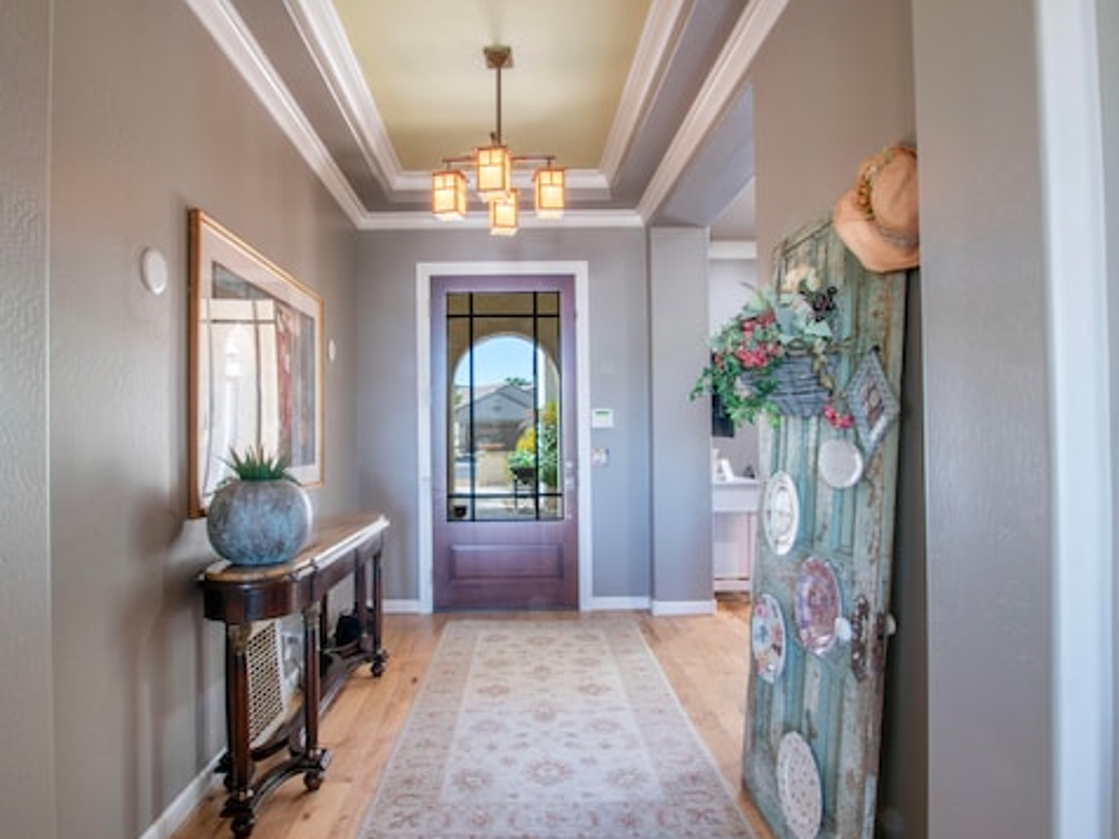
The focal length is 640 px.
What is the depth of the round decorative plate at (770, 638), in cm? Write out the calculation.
Edges: (769, 593), (768, 682)
True size ≈ 27.7 cm
Size in pixels = √((769 - 768)² + (682 - 593)²) = 89 px
Depth = focal length · true size / size in pixels = 640 · 27.7 / 89 = 199.2 cm
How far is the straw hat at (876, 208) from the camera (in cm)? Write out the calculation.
Edges: (893, 144), (892, 273)
True size ≈ 28.7 cm
Size in pixels = √((893 - 892)² + (273 - 144)²) = 129 px
Depth = focal length · true size / size in pixels = 640 · 28.7 / 129 = 142.4 cm
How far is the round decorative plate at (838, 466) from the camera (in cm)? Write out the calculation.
Edges: (840, 438), (840, 489)
True size ≈ 13.3 cm
Size in pixels = 489 - 438 = 51 px
Depth = focal length · true size / size in pixels = 640 · 13.3 / 51 = 166.9 cm
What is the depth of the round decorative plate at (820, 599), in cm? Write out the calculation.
Edges: (817, 556), (817, 654)
True size ≈ 26.6 cm
Size in pixels = 654 - 556 = 98 px
Depth = focal length · true size / size in pixels = 640 · 26.6 / 98 = 173.7 cm
